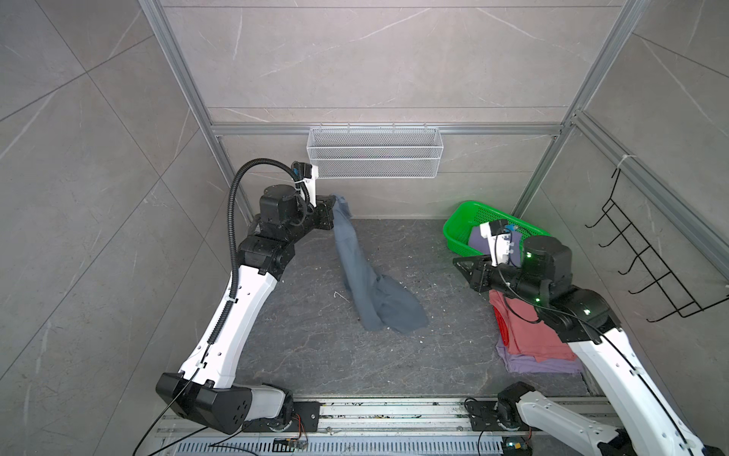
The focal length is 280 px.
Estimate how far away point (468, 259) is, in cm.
59.5
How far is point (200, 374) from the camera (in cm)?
38.9
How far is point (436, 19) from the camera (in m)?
0.715
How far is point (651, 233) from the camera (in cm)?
67.8
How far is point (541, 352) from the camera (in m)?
0.804
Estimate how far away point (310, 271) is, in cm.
106.1
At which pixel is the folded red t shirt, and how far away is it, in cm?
(500, 318), 88.8 cm
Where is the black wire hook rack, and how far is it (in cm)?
(684, 304), 59.4 cm
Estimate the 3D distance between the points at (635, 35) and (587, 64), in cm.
10.6
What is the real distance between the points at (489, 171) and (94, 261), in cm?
118.7
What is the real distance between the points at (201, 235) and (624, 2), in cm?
135.2
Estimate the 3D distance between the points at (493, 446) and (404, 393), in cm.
25.0
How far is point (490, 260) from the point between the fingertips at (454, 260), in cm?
10.8
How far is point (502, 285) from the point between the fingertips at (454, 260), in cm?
13.6
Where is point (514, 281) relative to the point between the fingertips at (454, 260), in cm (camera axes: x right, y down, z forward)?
7.6, 3.0, -12.3
